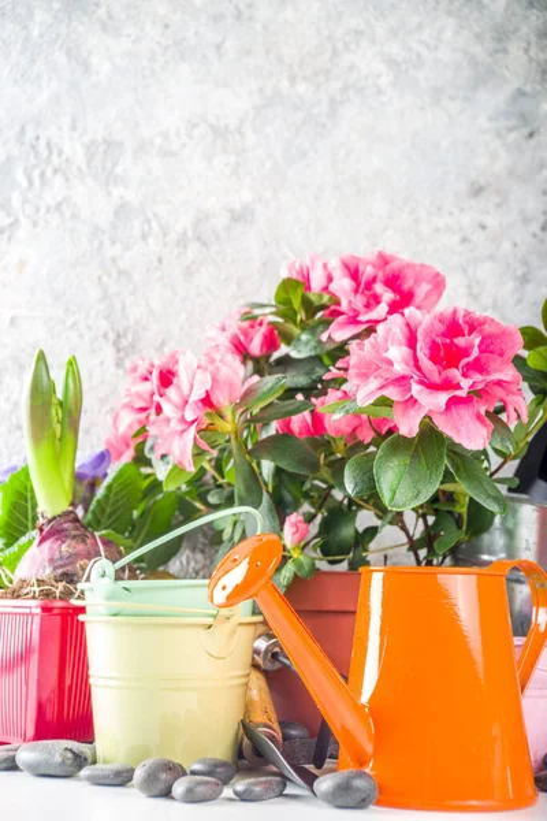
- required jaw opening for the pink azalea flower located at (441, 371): 7.8 centimetres.
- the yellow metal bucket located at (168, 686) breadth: 7.1 centimetres.
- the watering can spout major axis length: 10.2 centimetres.
